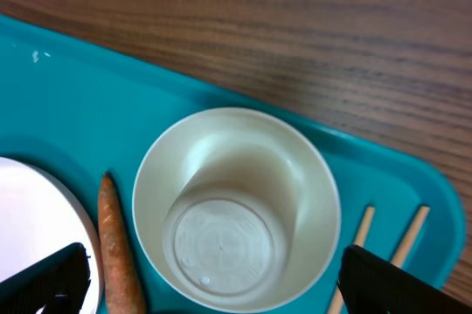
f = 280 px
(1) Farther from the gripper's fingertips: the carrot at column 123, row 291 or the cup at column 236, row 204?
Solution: The carrot.
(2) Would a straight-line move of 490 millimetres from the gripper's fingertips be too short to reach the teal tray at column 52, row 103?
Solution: No.
